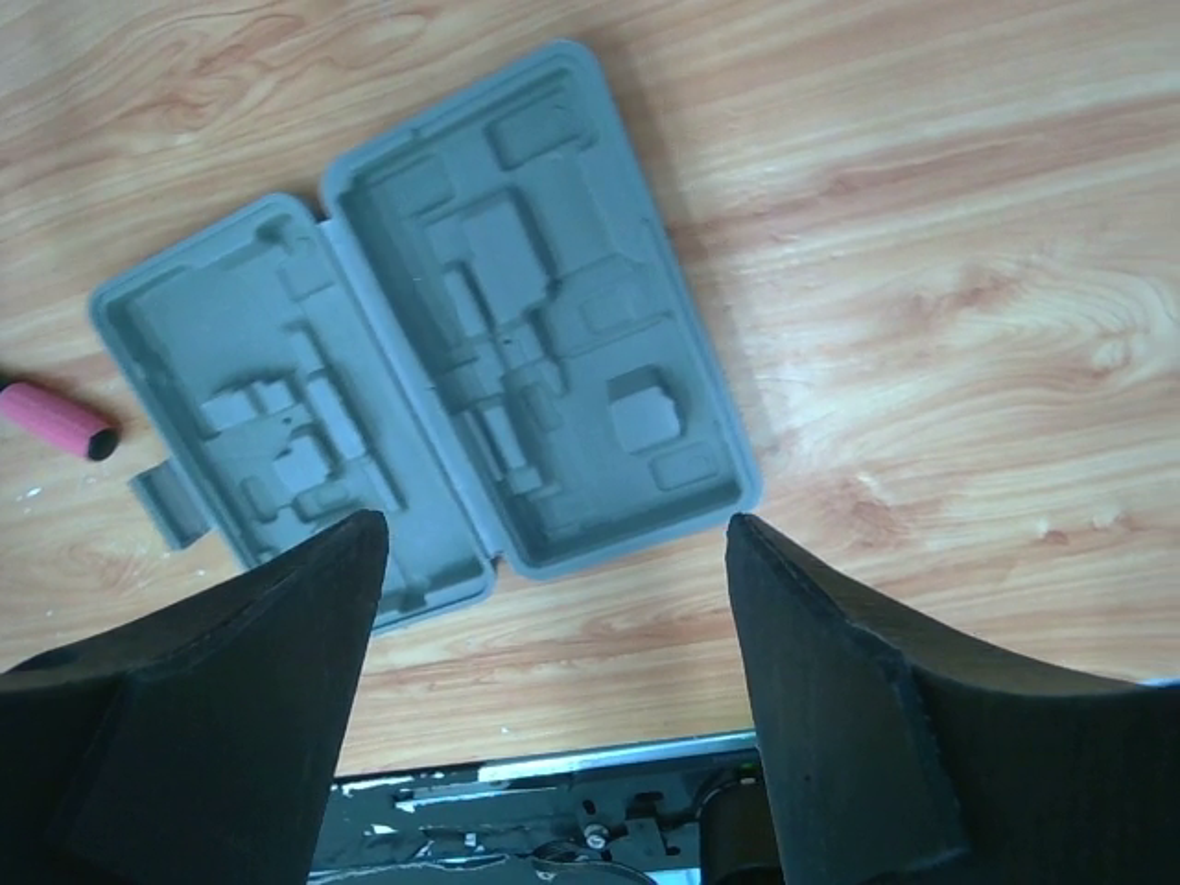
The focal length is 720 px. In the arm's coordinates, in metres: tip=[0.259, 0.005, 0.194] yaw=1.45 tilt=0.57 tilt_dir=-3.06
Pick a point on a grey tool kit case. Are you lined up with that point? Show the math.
Grey tool kit case: pixel (469, 354)
Spot straight below the gripper: (621, 362)
Offset right in the picture ≈ -0.066 m
Offset up in the picture ≈ 0.003 m
Picture right, in the arm's axes = (cos(yaw), sin(yaw)) = (cos(1.45), sin(1.45)) = (0.121, 0.993)
Picture up, in the arm's axes = (-sin(yaw), cos(yaw)) = (-0.993, 0.121)
Move = offset right · picture right + offset up · picture up = -0.066 · (0.121, 0.993) + 0.003 · (-0.993, 0.121) = (-0.011, -0.065) m
Target = tip + move = (0.259, 0.005) + (-0.011, -0.065) = (0.248, -0.060) m
Distance to move = √((-0.011)² + (-0.065)²) = 0.066 m
Lined up (within 0.02 m)? 0.066 ≥ 0.02, so no
